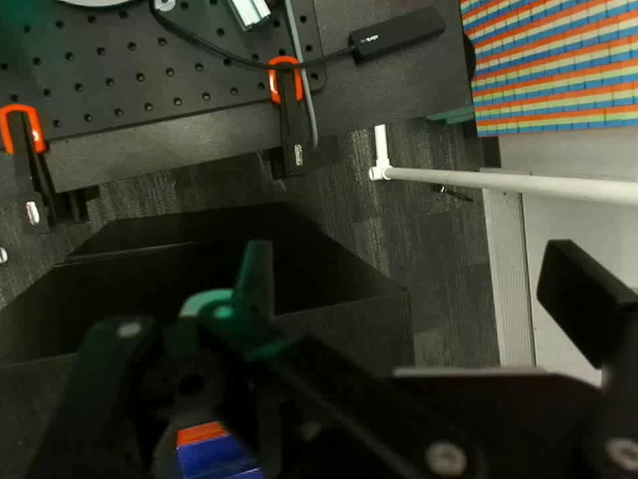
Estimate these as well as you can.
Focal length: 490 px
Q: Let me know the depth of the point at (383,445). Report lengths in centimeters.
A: 6.9 centimeters
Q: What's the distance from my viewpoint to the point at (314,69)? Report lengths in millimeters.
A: 479 millimeters
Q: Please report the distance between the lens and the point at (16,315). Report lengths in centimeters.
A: 61.9 centimeters
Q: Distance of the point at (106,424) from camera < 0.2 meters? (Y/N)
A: Y
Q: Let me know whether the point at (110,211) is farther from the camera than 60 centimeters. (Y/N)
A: Y
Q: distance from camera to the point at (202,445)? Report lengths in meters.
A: 0.523 meters
